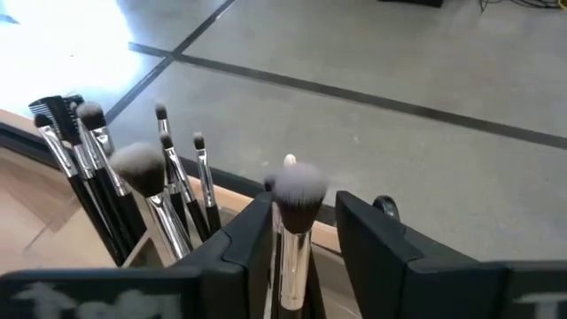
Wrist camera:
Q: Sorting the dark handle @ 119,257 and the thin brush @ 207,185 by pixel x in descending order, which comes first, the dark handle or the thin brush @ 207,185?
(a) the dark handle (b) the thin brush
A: (b)
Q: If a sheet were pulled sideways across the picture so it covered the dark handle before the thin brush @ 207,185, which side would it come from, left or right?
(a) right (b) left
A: (b)
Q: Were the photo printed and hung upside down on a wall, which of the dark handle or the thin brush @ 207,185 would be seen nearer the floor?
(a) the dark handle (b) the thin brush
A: (b)
